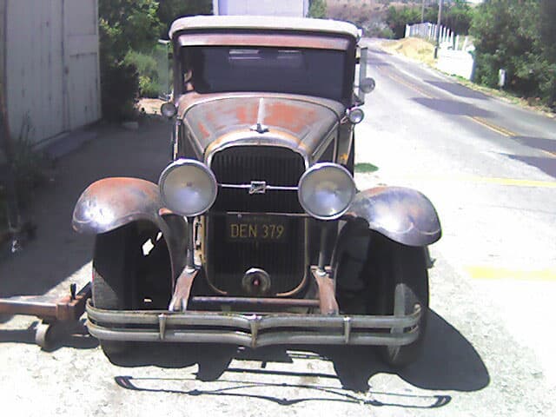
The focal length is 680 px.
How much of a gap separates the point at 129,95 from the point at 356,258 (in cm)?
1040

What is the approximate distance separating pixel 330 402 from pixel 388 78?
2849cm

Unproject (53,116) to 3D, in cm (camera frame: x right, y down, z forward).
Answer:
(-377, -154, 1141)

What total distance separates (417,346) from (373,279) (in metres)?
0.64

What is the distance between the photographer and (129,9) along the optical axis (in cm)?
1727

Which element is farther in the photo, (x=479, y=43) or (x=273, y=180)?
(x=479, y=43)

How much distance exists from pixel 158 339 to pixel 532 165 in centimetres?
1037

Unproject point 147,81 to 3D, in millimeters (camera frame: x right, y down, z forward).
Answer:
(-3582, -3487, 18594)

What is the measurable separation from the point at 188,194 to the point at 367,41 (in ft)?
245

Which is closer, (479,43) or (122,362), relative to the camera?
(122,362)

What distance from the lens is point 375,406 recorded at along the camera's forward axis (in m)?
4.22

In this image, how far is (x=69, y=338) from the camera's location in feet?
16.1

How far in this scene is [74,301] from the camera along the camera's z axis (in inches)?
183

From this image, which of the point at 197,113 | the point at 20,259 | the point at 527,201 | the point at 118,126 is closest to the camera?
the point at 197,113

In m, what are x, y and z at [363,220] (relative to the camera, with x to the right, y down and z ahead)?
(0.57, 0.08, 4.48)

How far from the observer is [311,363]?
15.5 ft

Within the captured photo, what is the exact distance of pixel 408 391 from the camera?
4.42m

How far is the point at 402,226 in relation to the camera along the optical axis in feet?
14.3

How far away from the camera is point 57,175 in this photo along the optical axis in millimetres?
9398

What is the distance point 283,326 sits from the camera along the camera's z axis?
3.95m

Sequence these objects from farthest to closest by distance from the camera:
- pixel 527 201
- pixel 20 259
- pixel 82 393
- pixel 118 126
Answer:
pixel 118 126, pixel 527 201, pixel 20 259, pixel 82 393

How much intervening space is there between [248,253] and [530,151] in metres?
11.3

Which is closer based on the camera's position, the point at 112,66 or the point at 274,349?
the point at 274,349
